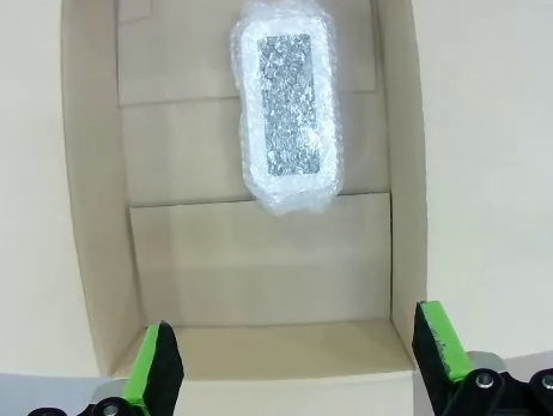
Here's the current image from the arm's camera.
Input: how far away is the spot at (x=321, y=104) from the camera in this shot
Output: 32.5 cm
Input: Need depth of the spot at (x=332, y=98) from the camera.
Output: 32.4 cm
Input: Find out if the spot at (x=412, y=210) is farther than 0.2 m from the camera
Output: yes
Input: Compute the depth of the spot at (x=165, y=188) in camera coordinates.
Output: 39.5 cm
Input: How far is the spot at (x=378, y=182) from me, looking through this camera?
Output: 38.5 cm
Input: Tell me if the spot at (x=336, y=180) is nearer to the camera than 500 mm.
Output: yes
